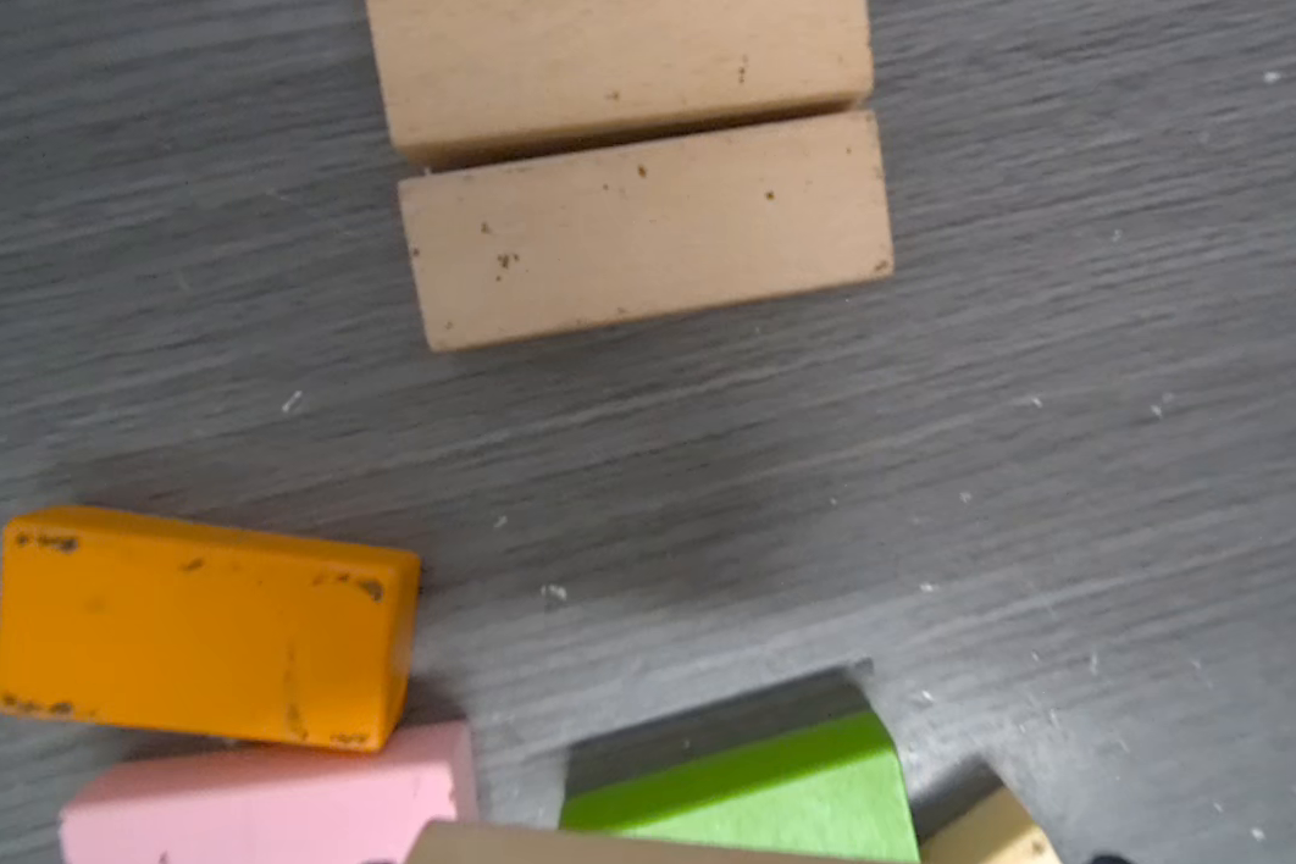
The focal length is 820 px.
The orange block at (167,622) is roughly 3.0 centimeters across.
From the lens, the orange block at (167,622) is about 12.5 centimeters away.
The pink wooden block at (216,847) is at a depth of 12.9 centimeters.
